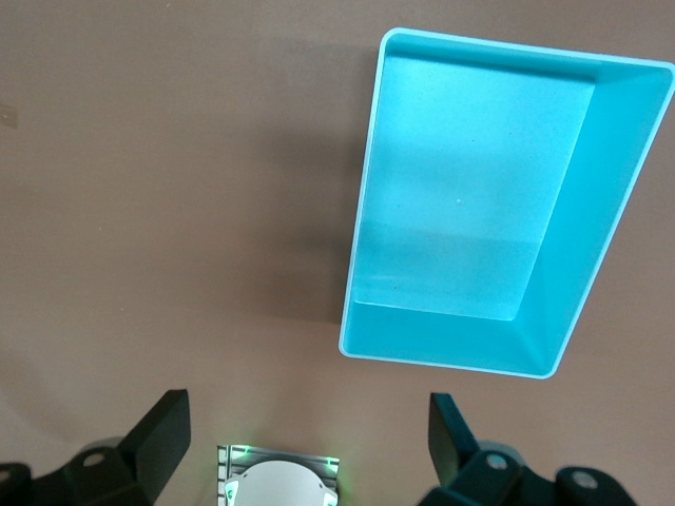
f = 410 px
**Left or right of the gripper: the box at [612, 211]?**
Right.

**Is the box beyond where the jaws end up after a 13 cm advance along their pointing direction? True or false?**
True.

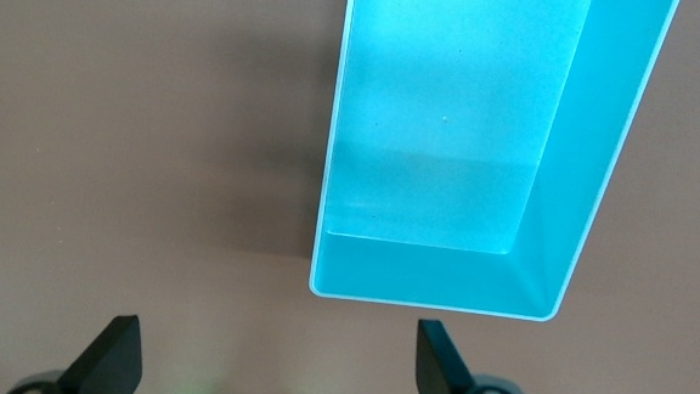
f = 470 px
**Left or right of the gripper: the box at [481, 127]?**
Right.

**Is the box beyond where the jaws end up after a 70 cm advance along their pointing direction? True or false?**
False.

